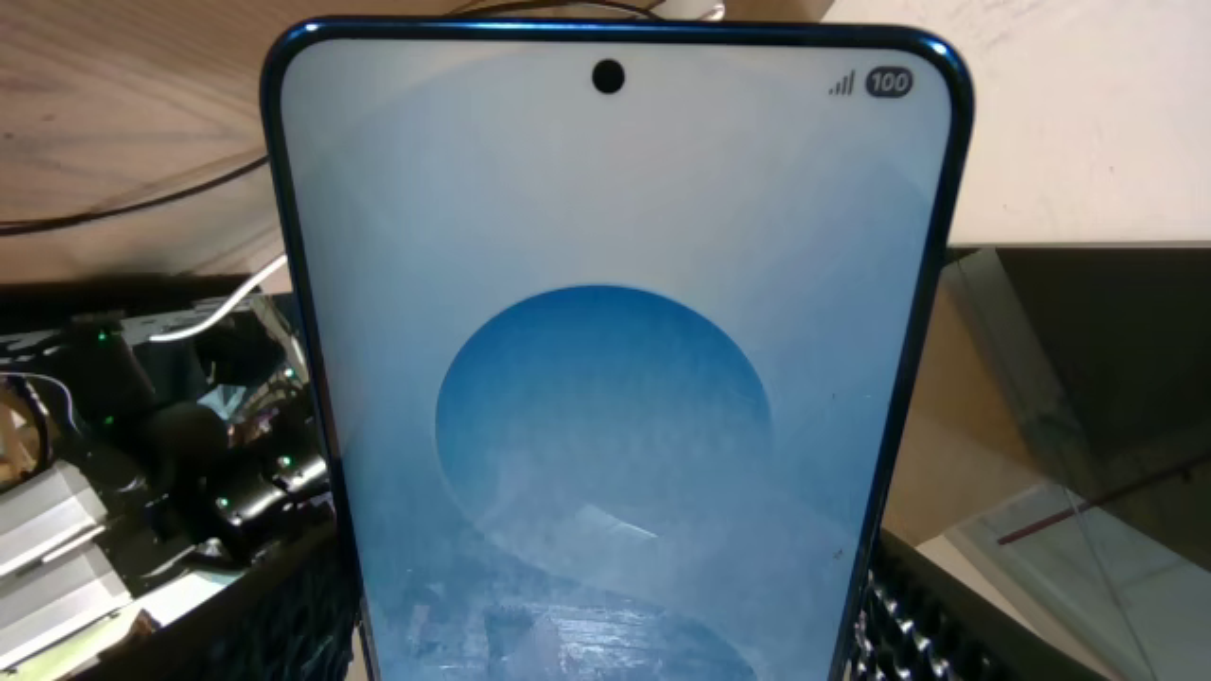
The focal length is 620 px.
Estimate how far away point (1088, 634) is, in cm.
149.7
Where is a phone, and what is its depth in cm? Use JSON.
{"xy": [615, 210], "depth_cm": 7.0}
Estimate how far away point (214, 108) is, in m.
0.32
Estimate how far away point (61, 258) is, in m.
0.39
